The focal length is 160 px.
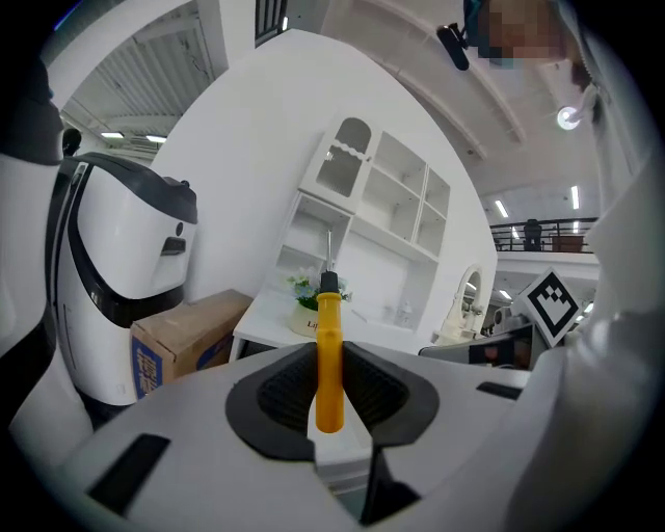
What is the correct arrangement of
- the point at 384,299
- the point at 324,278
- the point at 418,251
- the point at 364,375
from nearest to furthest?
the point at 364,375 → the point at 324,278 → the point at 418,251 → the point at 384,299

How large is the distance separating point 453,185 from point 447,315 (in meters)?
1.426

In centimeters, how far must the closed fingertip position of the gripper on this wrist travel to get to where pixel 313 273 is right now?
36.2

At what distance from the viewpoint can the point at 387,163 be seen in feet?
3.503

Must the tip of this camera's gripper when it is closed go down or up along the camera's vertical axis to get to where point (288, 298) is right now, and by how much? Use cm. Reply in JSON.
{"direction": "down", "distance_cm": 11.2}

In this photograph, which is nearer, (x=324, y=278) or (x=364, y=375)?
(x=364, y=375)

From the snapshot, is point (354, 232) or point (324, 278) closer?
point (324, 278)

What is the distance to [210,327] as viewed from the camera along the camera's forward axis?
38.2cm

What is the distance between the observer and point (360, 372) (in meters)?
0.085

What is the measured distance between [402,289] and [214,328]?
3.960 ft

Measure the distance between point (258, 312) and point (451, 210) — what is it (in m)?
1.865

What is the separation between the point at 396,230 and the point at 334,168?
598mm

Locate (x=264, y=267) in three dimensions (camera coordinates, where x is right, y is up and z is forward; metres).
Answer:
(-0.381, -0.009, 0.866)

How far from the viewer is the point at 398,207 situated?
1.084m

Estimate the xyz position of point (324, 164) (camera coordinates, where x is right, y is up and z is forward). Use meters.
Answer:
(-0.028, 0.501, 0.694)

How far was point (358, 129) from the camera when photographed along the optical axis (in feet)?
2.418

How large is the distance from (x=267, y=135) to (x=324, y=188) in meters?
0.639

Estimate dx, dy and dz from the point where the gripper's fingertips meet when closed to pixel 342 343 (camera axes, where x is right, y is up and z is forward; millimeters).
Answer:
(1, -5, 0)

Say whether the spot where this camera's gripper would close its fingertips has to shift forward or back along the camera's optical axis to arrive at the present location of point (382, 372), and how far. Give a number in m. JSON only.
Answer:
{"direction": "back", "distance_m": 0.043}

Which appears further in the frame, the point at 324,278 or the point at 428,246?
the point at 428,246

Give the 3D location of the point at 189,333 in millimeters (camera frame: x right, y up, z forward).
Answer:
(-369, -177, 310)

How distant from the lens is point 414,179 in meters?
1.004

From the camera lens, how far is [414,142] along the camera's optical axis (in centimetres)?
115.8

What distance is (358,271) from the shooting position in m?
1.052

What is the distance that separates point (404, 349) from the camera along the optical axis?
1.884 ft

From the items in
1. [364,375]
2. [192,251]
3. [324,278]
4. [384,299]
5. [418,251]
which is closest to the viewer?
[364,375]

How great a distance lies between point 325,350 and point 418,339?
3.240 ft
